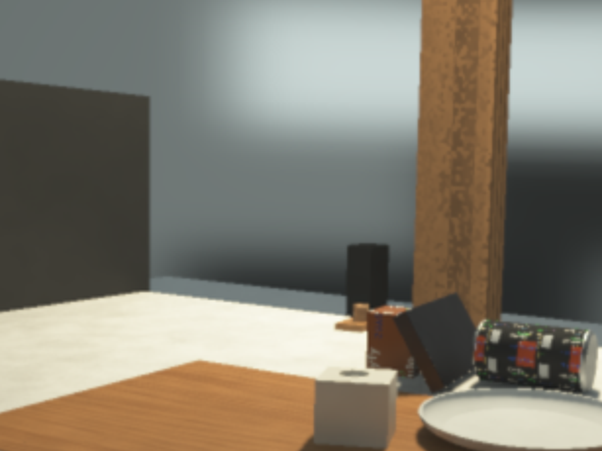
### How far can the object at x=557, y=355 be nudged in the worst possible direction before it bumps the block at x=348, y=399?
Approximately 197 mm

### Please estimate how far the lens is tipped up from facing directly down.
Approximately 86°

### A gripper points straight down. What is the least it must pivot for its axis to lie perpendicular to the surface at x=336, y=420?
Approximately 90°

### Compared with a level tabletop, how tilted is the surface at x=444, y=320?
Approximately 58°

